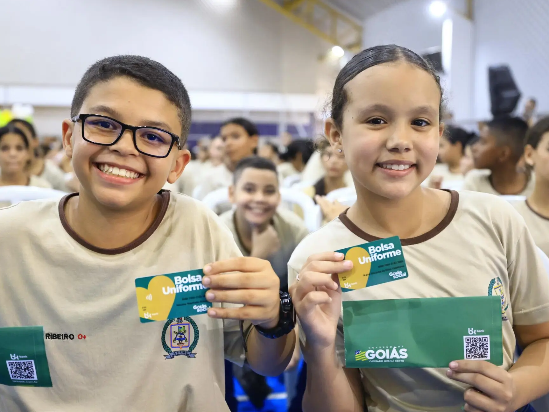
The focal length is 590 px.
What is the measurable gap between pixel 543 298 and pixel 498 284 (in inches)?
3.8

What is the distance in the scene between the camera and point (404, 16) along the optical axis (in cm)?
1197

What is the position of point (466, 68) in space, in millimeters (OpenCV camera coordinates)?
(3368, -2402, 10674)

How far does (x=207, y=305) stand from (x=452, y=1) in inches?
444

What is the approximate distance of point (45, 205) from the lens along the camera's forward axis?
44.0 inches

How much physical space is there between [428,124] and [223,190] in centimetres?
210

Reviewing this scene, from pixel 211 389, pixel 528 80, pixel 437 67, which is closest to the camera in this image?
pixel 211 389

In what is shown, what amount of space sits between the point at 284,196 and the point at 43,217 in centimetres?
205

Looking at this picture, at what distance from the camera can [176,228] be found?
1095mm

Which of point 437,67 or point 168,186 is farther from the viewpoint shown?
point 168,186

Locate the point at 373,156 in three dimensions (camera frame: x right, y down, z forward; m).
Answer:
(0.18, -0.09, 1.08)

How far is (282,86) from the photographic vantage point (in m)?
14.0

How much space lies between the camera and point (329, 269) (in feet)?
3.00

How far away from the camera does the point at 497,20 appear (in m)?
9.85

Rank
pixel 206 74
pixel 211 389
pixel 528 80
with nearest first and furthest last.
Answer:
pixel 211 389 → pixel 528 80 → pixel 206 74

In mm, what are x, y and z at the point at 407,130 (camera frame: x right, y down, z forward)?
(237, -134, 1073)

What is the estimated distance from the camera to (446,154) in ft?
16.3

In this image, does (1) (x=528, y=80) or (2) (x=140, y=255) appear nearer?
(2) (x=140, y=255)

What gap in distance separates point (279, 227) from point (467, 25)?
9.40m

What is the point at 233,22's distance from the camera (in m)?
13.3

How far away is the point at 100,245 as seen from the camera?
1.06m

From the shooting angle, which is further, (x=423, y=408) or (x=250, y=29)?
(x=250, y=29)

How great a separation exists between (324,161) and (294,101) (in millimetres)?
10629
